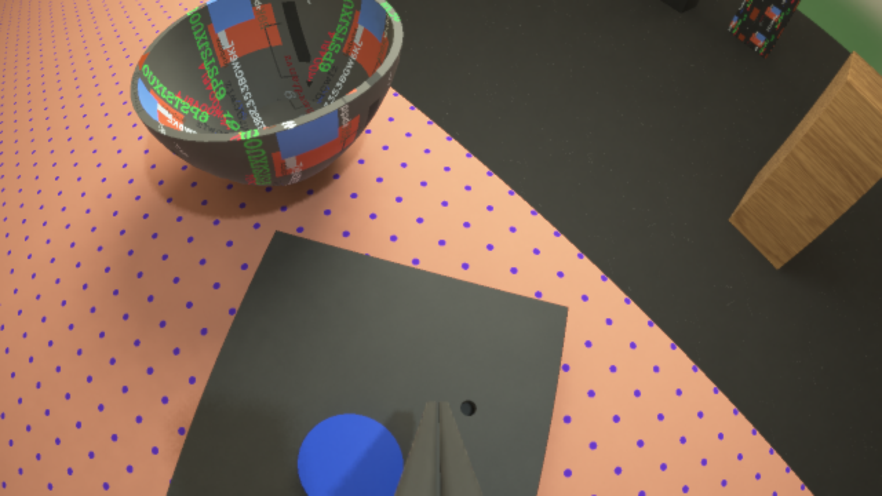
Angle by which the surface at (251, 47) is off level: 64 deg
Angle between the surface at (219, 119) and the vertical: 35 deg
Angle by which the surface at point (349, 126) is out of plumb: 16 deg
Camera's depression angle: 59 deg
